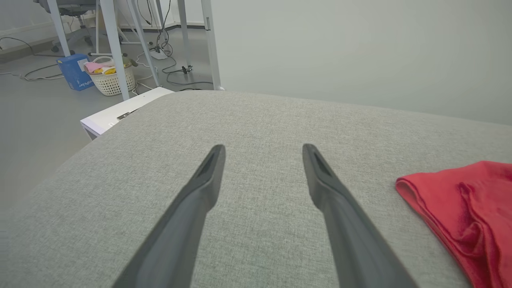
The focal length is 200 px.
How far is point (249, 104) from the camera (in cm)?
34.7
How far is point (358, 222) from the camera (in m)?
0.06
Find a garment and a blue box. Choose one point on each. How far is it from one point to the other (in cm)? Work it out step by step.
Garment: at (459, 197), depth: about 16.9 cm
Blue box: at (70, 63), depth: about 114.5 cm
Gap across the image: about 142.1 cm
Depth gap = 114.5 - 16.9 = 97.6 cm
Total distance = sqrt(gap across the image^2 + depth gap^2) = sqrt(142.1^2 + 97.6^2) = 172.4 cm
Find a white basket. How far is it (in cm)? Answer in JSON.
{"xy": [105, 81], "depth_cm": 111.4}
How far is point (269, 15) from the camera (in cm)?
50.4
